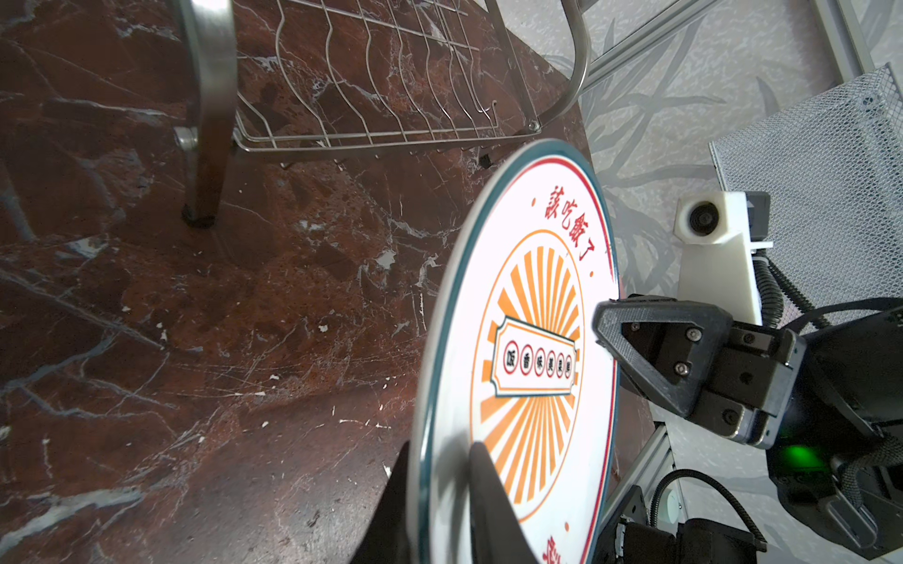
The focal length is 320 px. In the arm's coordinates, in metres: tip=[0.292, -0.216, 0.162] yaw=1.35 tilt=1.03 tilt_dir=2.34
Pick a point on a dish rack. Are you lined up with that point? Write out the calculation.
Dish rack: at (324, 79)
Spot straight below the gripper: (283, 429)
Offset right in the image ≈ -0.010 m, after correcting for the viewing angle (in raw pixels, the point is right of the landing spot)
Offset up in the image ≈ 0.259 m
Image right, in the arm's axes = (cos(yaw), sin(yaw)) = (cos(1.35), sin(1.35)) = (0.219, 0.976)
Image up, in the arm's axes = (-sin(yaw), cos(yaw)) = (-0.976, 0.219)
Move = offset right * image right + offset up * image up = -0.010 * (0.219, 0.976) + 0.259 * (-0.976, 0.219) = (-0.255, 0.047) m
Target = tip + move = (0.292, -0.216) + (-0.255, 0.047) = (0.037, -0.169) m
Distance to move = sqrt((-0.255)^2 + 0.047^2) = 0.259 m
Lined up (within 0.02 m)? 0.259 >= 0.02, so no
